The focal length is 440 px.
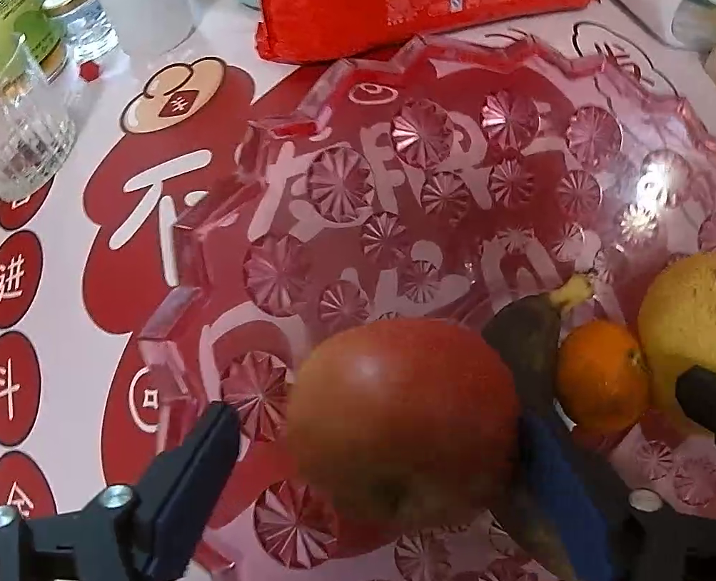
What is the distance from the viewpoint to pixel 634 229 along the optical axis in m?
0.183

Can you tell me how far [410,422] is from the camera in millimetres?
97

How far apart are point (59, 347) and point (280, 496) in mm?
149

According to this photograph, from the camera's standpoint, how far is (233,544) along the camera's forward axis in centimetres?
9.9

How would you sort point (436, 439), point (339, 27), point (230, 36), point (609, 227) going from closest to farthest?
point (436, 439), point (609, 227), point (339, 27), point (230, 36)

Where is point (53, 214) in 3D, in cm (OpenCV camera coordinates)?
(-18.5, -4.6, 21.7)

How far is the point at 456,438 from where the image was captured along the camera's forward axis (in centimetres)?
9.7

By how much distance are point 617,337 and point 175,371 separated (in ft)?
0.491

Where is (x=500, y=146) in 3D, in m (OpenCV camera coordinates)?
(0.064, -0.065, 0.183)

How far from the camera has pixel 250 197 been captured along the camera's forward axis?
0.465 ft

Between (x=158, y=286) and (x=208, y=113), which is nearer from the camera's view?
(x=158, y=286)

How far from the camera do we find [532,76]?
0.543ft

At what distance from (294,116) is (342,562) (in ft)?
0.562

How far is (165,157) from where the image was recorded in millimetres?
228

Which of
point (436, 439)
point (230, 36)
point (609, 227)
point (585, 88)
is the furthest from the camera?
point (230, 36)

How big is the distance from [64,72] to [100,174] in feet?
0.481

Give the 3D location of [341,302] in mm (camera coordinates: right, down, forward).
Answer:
(-6, 5, 170)

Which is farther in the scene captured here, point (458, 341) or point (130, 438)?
point (130, 438)

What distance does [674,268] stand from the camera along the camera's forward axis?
13.2cm

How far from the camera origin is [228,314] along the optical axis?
0.436 ft

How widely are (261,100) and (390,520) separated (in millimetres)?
231

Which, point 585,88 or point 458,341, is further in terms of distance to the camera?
point 585,88

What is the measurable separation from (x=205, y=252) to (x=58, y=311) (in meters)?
0.131
